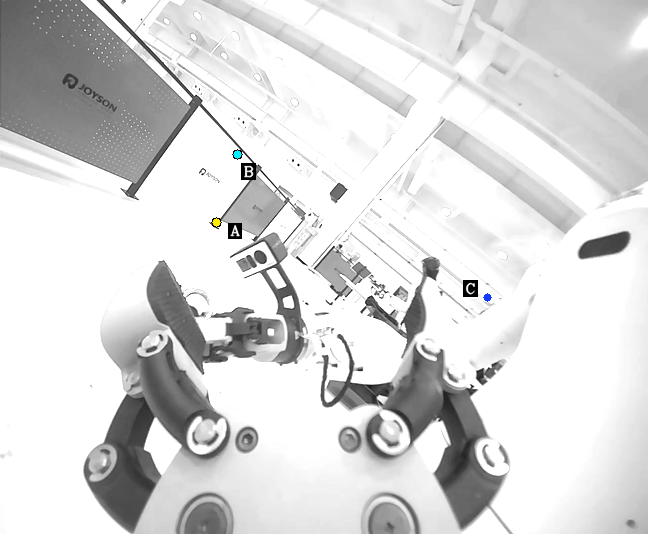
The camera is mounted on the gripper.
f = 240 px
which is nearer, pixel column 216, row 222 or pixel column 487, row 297 pixel column 216, row 222
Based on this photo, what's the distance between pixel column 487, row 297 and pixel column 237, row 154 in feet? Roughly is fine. 21
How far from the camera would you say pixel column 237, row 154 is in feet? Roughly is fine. 10
